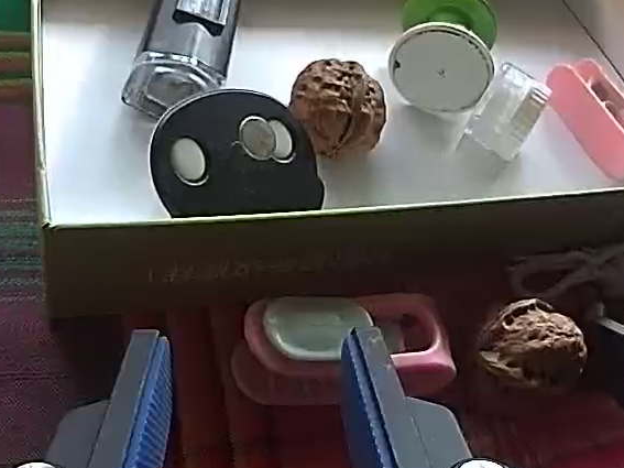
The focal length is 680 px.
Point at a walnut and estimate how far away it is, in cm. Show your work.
Position in the image: (336, 100)
Endpoints: (330, 59), (345, 153)
Apparent size = √((345 - 330)² + (153 - 59)²) = 95 px
Physical size ≈ 2.6 cm
Depth = focal length × physical size / apparent size = 680 × 2.6 / 95 = 18.6 cm
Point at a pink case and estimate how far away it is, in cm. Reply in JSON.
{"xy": [616, 150], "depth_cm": 21.3}
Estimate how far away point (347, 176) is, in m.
0.191
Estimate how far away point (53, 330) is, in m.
0.143
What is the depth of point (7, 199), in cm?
16.3
